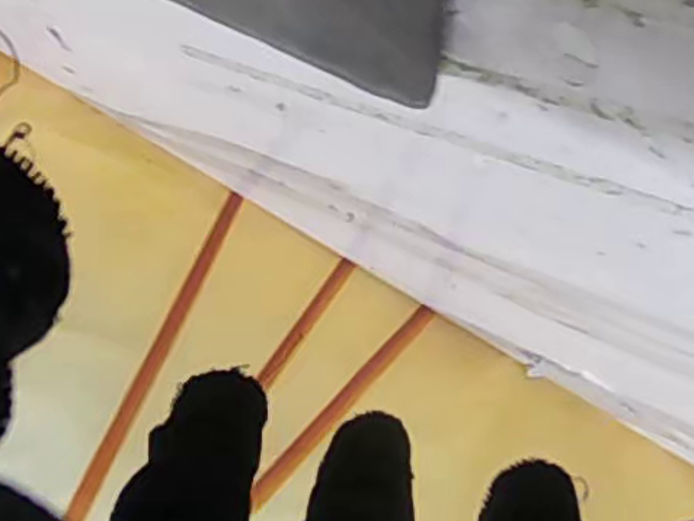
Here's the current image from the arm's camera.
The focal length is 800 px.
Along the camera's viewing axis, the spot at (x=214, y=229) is 53.7 cm out.
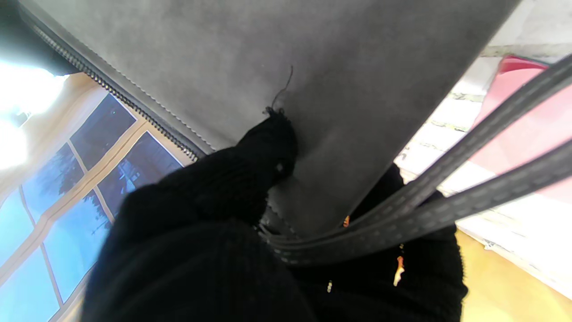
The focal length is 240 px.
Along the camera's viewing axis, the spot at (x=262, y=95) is 12.6 cm out.
